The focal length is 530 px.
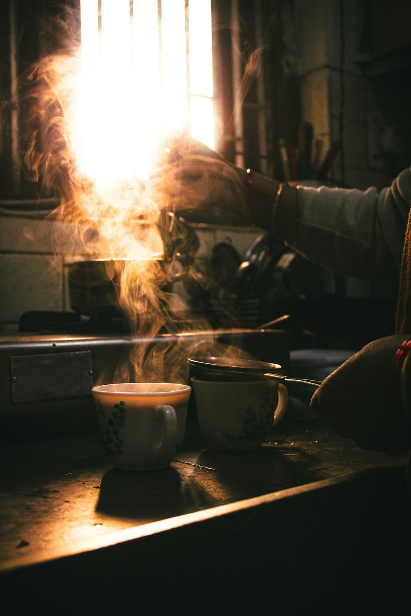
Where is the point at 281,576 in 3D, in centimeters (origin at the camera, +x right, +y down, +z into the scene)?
(7, 25, 48)

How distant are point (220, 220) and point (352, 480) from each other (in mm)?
1632

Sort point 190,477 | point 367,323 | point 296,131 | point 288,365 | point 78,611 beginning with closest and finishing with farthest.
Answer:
point 78,611, point 190,477, point 288,365, point 367,323, point 296,131

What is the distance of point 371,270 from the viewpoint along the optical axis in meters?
1.29

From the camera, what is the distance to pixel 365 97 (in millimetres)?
2613

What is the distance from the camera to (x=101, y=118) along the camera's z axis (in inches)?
70.7

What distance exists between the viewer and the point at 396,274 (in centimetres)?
126

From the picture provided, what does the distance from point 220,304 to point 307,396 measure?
1.70 ft

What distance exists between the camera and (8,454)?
716 mm

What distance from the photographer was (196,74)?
2211 mm

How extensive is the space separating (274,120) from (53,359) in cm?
201

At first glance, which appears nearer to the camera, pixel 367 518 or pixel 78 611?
pixel 78 611

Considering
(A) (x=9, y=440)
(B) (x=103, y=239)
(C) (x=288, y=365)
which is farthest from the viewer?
(B) (x=103, y=239)

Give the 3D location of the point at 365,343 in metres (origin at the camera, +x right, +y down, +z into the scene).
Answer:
(0.52, 0.12, 1.73)

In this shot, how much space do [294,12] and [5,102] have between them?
159cm

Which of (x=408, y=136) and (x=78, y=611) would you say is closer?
(x=78, y=611)

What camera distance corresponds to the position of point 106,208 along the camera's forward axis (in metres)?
1.36

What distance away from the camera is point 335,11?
2.47 m

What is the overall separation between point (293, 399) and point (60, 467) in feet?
1.43

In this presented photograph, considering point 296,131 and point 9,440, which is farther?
point 296,131

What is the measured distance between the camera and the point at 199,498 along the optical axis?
20.6 inches

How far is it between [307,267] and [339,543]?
59.8 inches

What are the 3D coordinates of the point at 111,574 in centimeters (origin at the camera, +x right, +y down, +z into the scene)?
(-7, 19, 38)
